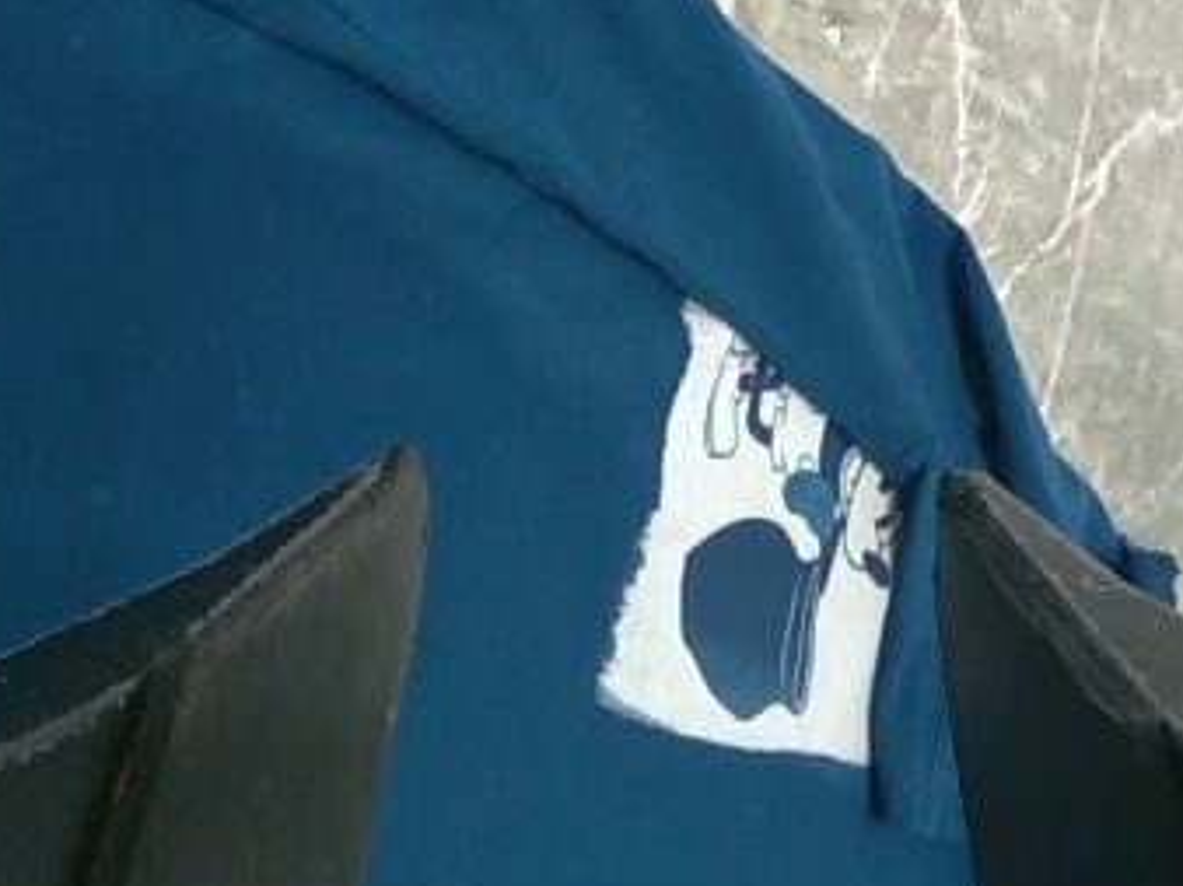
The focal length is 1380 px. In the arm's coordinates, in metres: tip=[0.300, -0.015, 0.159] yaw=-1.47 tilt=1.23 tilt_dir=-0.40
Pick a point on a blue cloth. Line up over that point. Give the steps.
Blue cloth: at (155, 110)
Where the gripper would land: (31, 471)
Gap right in the image ≈ 0.019 m
Gap up in the image ≈ 0.067 m
Image right, in the arm's axes = (cos(yaw), sin(yaw)) = (cos(-1.47), sin(-1.47)) = (0.101, -0.995)
Image up, in the arm's axes = (-sin(yaw), cos(yaw)) = (0.995, 0.101)
Move = gap right × image right + gap up × image up = 0.019 × (0.101, -0.995) + 0.067 × (0.995, 0.101) = (0.069, -0.012) m
Goal = tip + move = (0.300, -0.015) + (0.069, -0.012) = (0.369, -0.027) m
Length of the move = √(0.069² + (-0.012)²) = 0.070 m
Lined up before the move (within 0.02 m)? 0.070 ≥ 0.02, so no
